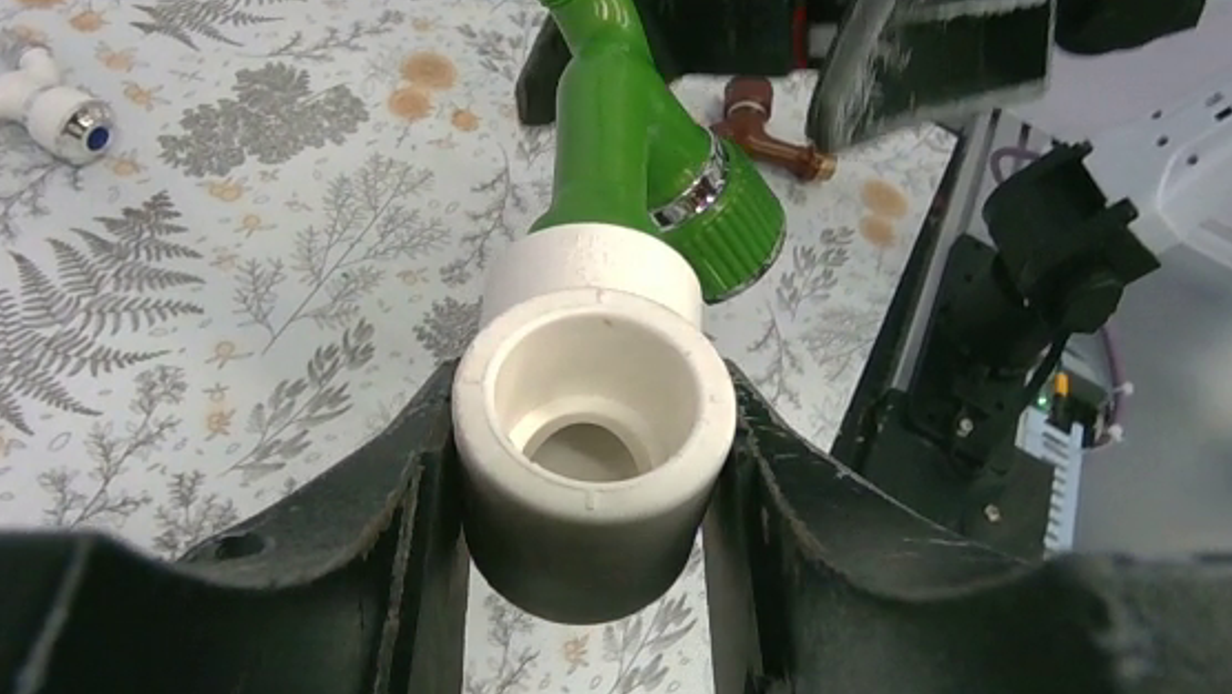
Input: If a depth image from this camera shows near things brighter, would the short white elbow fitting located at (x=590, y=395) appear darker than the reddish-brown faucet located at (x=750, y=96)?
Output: No
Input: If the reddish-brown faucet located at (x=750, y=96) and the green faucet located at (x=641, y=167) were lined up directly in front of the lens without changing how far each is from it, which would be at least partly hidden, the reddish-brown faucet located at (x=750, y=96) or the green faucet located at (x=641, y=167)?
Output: The reddish-brown faucet
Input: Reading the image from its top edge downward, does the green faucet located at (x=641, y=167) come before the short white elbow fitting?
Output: Yes
